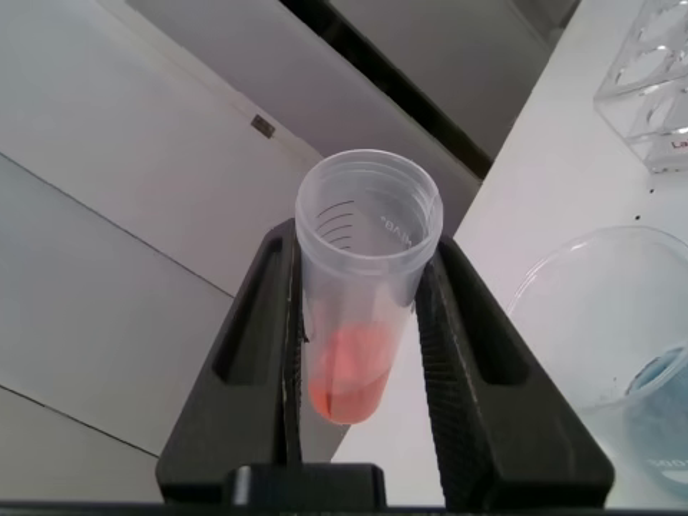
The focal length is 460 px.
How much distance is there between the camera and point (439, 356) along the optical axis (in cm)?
9.6

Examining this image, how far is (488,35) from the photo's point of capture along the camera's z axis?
60.69 inches

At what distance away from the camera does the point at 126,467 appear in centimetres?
98.1

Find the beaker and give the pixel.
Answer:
(637, 374)

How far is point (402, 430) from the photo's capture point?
37.4 centimetres

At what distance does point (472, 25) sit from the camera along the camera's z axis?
1.52 metres

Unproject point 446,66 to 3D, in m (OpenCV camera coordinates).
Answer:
(0.329, -0.621, 1.523)

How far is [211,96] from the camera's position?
2.626 ft

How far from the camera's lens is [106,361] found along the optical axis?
0.98 metres

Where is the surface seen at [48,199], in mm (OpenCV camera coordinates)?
(-627, -123, 934)

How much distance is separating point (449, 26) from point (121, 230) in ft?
3.88

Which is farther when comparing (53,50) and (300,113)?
(300,113)

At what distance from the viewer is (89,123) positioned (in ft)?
2.76

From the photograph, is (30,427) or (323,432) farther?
(323,432)

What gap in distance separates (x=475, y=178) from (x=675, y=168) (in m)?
0.88

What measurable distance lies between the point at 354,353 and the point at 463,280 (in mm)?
40

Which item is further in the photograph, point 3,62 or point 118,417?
point 118,417

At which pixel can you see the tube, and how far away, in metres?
(366, 273), 0.100 metres

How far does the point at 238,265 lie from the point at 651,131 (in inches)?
33.49
